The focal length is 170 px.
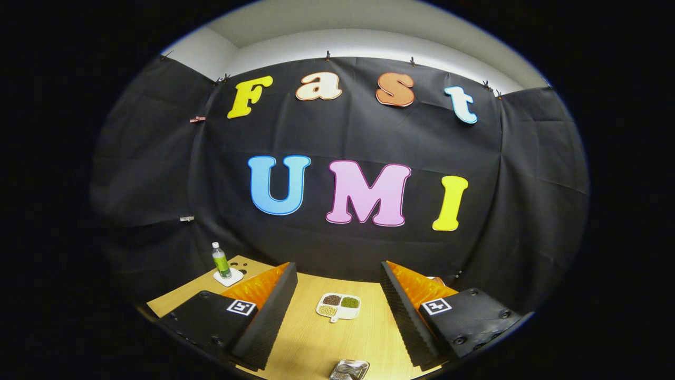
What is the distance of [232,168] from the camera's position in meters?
0.84

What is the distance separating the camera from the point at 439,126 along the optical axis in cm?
68.6

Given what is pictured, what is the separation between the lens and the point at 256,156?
32.02 inches

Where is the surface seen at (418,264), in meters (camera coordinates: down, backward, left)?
(0.410, -0.793, -0.408)

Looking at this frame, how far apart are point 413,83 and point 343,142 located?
55.5 centimetres

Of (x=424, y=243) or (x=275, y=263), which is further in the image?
(x=275, y=263)

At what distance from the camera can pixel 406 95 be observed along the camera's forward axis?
2.263 feet

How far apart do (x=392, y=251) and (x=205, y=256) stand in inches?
48.70

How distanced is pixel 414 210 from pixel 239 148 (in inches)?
39.39

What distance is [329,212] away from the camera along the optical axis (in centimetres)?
80.7

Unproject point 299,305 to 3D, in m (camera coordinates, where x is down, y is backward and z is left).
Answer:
(0.491, -0.537, 0.167)

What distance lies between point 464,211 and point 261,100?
1313mm

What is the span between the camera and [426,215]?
2.477 feet

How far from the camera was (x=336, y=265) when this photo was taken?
32.99 inches

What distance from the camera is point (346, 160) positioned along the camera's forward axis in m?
0.77

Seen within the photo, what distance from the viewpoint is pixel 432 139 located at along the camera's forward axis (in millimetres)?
703

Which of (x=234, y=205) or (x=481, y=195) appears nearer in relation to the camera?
(x=481, y=195)

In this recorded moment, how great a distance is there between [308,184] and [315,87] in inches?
23.96

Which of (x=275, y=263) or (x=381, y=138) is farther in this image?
(x=275, y=263)

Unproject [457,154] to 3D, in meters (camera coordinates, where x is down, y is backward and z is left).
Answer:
(-0.238, -0.693, -0.571)

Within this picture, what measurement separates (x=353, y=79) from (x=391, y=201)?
74.5 cm
